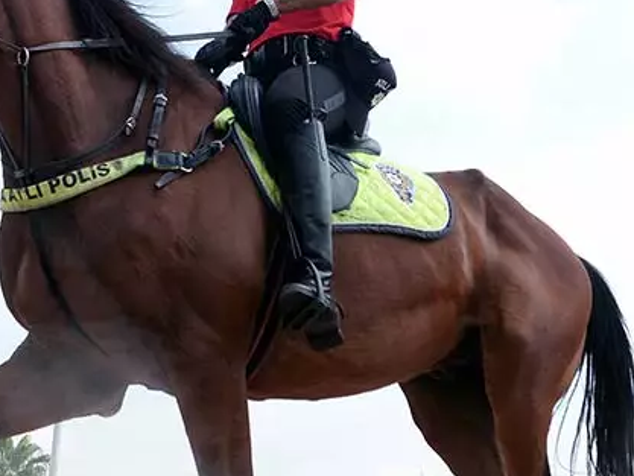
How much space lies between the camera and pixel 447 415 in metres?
6.43

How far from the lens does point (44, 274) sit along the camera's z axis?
448cm

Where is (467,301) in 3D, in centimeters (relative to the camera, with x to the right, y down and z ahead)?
(73, 31, 582)

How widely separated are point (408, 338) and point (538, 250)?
118cm

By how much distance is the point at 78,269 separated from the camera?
4413 millimetres

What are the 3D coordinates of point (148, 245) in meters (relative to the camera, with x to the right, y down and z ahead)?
(-0.61, 0.03, 4.42)

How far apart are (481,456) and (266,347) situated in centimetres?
189

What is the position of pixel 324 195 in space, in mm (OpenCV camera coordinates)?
(32, -171, 4809)

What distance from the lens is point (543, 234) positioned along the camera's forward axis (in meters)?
6.36

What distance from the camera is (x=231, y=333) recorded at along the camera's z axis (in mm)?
4547

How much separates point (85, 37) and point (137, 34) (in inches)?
8.0

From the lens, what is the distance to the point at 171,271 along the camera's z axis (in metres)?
4.42

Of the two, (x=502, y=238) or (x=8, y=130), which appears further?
(x=502, y=238)

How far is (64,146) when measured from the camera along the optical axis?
4552 mm

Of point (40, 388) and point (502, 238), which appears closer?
point (40, 388)

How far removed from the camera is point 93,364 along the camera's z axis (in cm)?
485

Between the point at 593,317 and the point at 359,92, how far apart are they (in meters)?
2.64

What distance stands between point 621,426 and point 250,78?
3526 mm

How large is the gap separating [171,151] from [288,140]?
0.51m

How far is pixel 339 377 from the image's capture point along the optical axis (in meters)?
5.35
